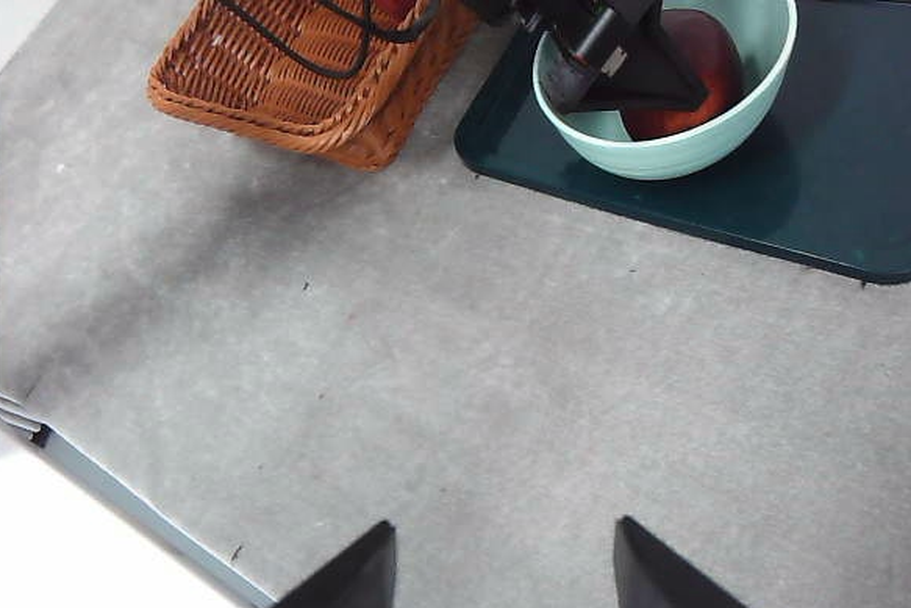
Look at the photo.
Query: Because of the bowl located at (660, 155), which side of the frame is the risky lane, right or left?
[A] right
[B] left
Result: A
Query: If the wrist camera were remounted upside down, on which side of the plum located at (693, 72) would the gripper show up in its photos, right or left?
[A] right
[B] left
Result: A
